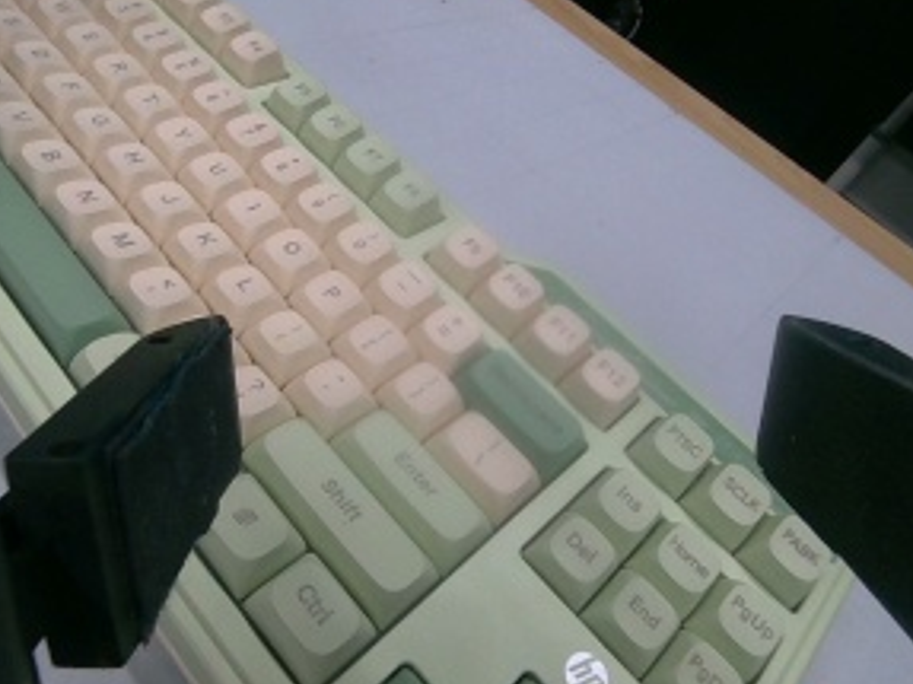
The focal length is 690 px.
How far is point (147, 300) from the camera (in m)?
0.172
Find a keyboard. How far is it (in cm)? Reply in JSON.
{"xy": [507, 542], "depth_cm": 16.5}
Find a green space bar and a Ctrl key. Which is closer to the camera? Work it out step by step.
Green space bar: pixel (71, 313), depth: about 16.4 cm
Ctrl key: pixel (306, 615), depth: about 13.6 cm
Comparison: 13.6 < 16.4
Closer: Ctrl key
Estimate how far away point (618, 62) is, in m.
0.485
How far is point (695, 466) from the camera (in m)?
0.183
